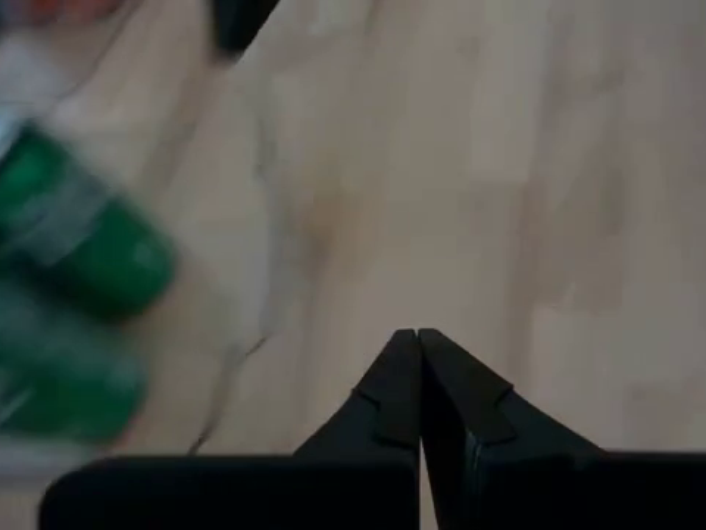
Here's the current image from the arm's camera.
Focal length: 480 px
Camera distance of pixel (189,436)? about 25.7 cm
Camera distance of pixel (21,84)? about 42.9 cm
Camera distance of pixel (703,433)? about 20.7 cm
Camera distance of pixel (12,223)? about 21.4 cm
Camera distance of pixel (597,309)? about 24.1 cm
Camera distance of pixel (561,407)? about 22.5 cm
